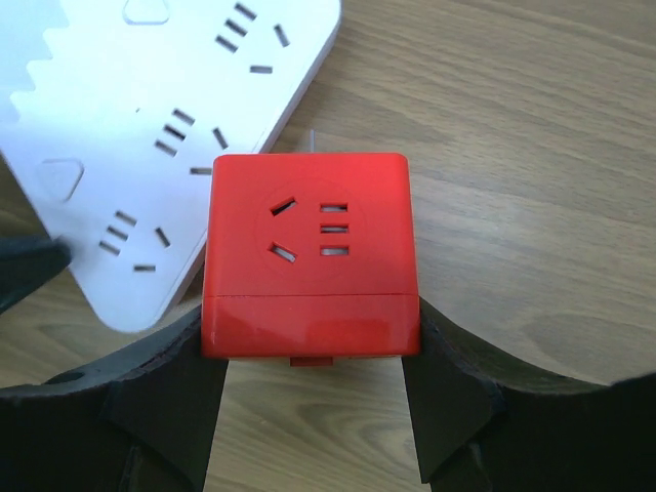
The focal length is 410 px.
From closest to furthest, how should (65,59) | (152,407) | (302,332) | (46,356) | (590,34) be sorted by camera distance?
1. (152,407)
2. (302,332)
3. (65,59)
4. (590,34)
5. (46,356)

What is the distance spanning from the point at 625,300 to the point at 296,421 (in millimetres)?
157

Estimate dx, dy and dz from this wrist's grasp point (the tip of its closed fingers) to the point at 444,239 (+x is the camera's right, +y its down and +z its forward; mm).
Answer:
(55, -23, 29)

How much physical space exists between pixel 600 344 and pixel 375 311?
13.1 centimetres

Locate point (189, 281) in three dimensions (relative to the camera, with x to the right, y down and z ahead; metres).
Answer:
(-0.055, 0.013, 0.157)

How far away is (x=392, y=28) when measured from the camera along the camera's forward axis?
0.560 ft

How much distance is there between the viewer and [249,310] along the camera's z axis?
0.354ft

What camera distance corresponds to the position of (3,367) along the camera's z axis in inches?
7.67

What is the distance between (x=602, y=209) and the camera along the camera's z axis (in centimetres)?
17.3

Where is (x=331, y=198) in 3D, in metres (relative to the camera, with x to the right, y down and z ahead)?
(0.000, -0.014, 0.116)

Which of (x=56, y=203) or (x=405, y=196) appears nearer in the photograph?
(x=405, y=196)

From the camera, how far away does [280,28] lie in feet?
0.47

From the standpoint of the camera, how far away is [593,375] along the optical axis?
179 millimetres

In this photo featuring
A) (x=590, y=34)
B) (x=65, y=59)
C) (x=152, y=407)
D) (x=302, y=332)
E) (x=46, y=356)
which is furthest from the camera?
(x=46, y=356)

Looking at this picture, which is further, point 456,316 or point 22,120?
point 456,316

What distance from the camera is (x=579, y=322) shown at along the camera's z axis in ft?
0.58

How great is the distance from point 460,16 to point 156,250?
0.15m

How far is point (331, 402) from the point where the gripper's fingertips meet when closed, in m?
0.07

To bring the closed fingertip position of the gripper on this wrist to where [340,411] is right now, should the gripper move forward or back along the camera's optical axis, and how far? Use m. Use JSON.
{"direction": "forward", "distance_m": 0.038}

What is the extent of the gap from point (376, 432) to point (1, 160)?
0.21 meters

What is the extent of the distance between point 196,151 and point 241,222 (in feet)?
0.15

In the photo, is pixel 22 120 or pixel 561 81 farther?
pixel 561 81

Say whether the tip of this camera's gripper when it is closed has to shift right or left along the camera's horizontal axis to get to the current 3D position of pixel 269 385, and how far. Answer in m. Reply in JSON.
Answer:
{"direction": "left", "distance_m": 0.023}

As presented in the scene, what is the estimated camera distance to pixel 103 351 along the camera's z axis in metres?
0.19

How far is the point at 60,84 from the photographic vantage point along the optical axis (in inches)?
5.37

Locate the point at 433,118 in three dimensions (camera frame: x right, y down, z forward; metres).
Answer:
(0.044, -0.056, 0.173)

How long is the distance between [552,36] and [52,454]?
0.687ft
